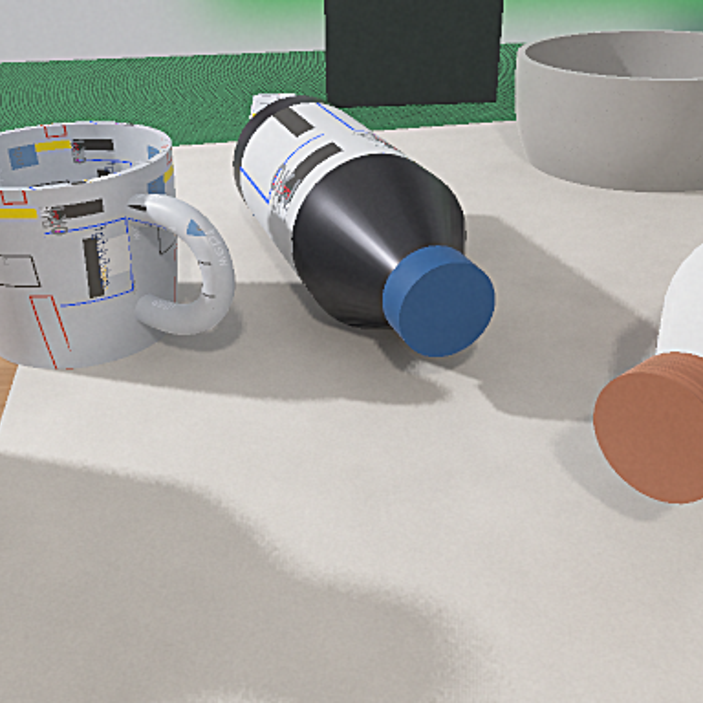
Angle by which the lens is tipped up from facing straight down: 60°
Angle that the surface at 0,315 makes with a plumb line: 6°
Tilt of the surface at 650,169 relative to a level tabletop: 73°
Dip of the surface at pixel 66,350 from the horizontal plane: 83°
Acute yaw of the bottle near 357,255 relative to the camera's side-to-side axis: 71°
